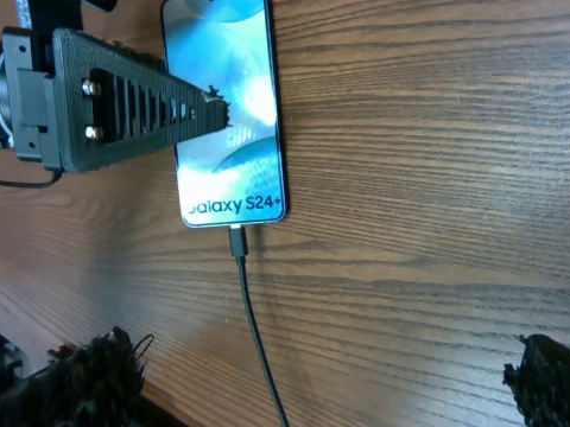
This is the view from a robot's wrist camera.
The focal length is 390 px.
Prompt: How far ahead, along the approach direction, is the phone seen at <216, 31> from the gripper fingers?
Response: About 0.226 meters.

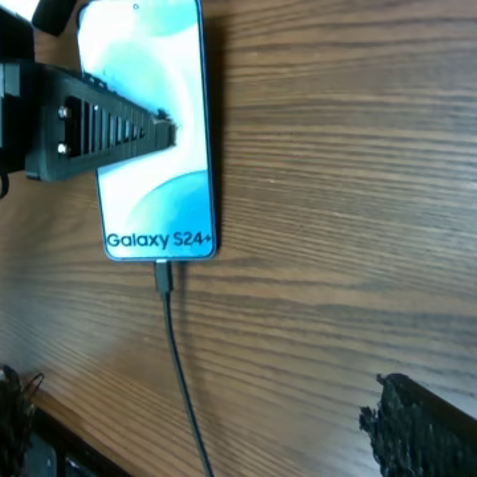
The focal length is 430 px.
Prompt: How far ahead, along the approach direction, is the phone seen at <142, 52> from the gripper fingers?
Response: About 0.205 meters.

